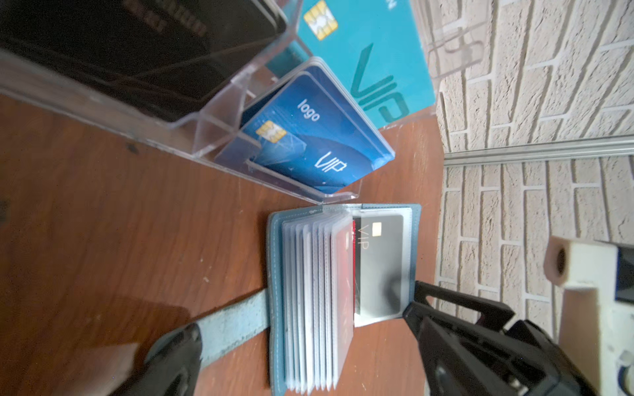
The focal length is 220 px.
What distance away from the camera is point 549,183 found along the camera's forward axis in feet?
1.948

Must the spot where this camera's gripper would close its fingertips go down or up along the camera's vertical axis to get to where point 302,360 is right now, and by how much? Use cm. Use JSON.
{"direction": "down", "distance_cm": 3.2}

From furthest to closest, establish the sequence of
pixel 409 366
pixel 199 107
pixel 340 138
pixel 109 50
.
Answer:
pixel 409 366 → pixel 340 138 → pixel 199 107 → pixel 109 50

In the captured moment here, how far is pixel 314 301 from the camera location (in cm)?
12.6

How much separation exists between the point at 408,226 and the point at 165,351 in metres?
0.183

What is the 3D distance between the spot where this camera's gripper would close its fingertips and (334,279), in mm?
38

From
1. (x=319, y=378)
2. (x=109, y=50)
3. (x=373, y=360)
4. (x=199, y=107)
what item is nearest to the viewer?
(x=109, y=50)

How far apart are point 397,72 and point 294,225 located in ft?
0.283

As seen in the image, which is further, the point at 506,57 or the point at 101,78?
the point at 506,57

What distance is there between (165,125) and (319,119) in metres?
0.059

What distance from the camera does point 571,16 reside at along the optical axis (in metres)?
0.355

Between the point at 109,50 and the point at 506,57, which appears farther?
the point at 506,57

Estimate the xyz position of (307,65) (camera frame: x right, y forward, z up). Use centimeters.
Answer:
(-0.1, 7.2, 4.2)

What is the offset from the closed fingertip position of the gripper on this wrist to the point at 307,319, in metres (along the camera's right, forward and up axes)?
(-0.001, 0.032, -0.009)

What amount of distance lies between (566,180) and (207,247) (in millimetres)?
859

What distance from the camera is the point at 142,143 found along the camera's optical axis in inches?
3.17

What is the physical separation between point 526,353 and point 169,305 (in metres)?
0.200

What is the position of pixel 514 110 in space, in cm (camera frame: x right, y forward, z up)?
(48.7, 53.3, 21.6)

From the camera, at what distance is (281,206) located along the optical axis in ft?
0.453

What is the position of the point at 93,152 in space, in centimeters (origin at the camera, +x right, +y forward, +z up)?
(-6.9, 7.0, 1.6)

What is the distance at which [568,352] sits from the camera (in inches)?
6.09

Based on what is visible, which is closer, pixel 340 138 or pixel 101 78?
pixel 101 78

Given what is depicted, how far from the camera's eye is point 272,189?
0.131 metres

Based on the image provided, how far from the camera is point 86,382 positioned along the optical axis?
70 mm

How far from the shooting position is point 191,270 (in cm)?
9.6

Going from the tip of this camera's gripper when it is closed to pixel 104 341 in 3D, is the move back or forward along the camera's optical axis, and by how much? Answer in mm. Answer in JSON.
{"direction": "back", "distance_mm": 21}

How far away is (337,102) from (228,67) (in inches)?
1.63
